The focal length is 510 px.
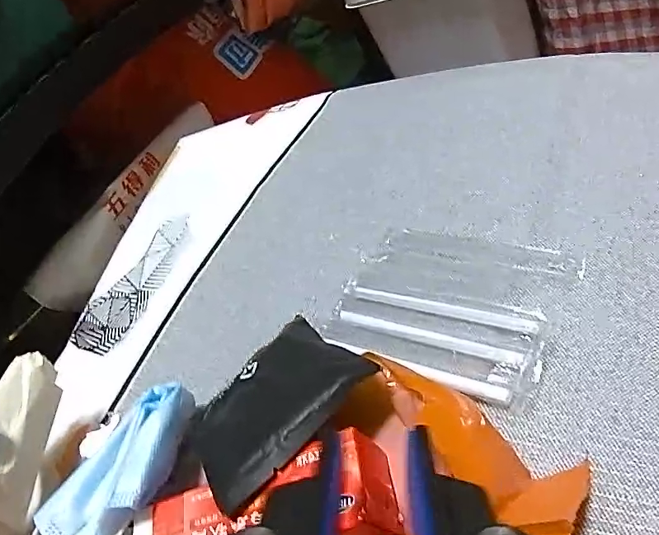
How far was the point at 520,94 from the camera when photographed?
290 mm

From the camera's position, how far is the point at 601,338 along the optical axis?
162 mm

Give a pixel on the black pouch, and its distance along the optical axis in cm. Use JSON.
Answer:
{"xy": [270, 426], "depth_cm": 16.7}

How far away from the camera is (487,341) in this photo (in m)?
0.185

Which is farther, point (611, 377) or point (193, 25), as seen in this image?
point (193, 25)

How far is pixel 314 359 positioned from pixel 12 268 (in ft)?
1.186

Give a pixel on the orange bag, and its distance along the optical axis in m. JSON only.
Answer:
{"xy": [452, 440], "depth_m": 0.139}

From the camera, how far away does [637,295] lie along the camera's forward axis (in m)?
0.166

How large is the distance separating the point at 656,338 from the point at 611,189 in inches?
3.30

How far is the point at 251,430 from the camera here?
170 mm

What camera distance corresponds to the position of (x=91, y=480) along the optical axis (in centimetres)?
18.1

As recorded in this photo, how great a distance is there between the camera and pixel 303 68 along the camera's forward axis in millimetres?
686

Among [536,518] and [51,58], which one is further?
[51,58]

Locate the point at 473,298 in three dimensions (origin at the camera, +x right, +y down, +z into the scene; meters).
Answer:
(0.059, 0.012, 0.202)

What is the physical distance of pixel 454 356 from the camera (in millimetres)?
188

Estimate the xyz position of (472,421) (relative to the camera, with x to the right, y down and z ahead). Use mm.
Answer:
(43, 47, 146)

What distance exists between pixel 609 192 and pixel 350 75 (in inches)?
26.67

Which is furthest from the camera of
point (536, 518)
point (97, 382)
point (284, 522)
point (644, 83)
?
point (97, 382)

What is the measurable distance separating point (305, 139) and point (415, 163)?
113mm
